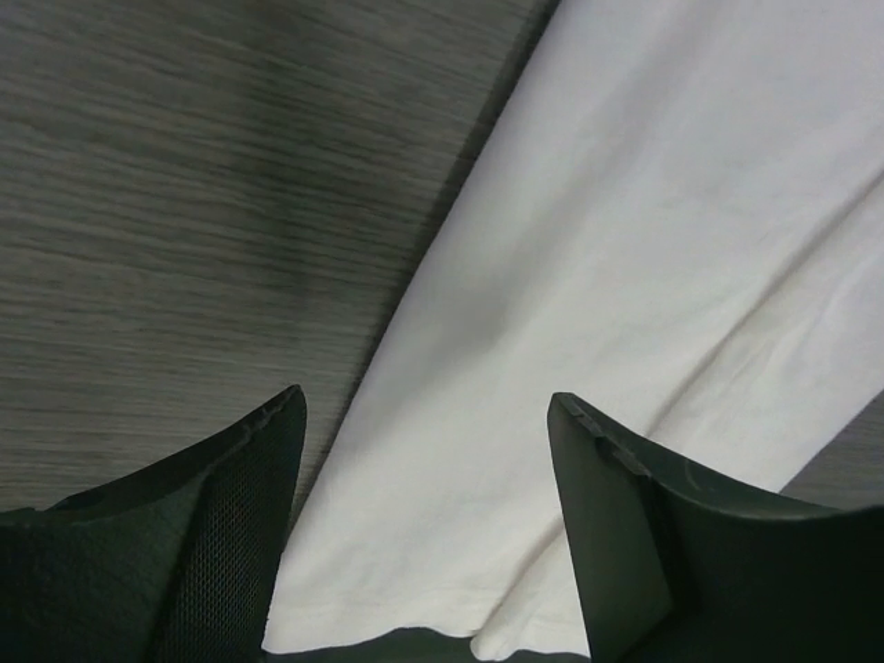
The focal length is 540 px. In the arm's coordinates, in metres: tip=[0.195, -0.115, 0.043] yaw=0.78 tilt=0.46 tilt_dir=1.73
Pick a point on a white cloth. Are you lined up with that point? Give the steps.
White cloth: pixel (658, 249)
Spot straight below the gripper: (404, 344)
Offset right in the image ≈ 0.088 m
Offset up in the image ≈ 0.025 m
Image right, in the arm's axes = (cos(yaw), sin(yaw)) = (cos(0.78), sin(0.78)) = (0.711, 0.703)
Image up, in the arm's axes = (-sin(yaw), cos(yaw)) = (-0.703, 0.711)
Move = offset right × image right + offset up × image up = 0.088 × (0.711, 0.703) + 0.025 × (-0.703, 0.711) = (0.045, 0.080) m
Goal = tip + move = (0.195, -0.115) + (0.045, 0.080) = (0.240, -0.035) m
Length of the move = √(0.045² + 0.080²) = 0.092 m
Lined up (within 0.02 m)? 0.092 ≥ 0.02, so no
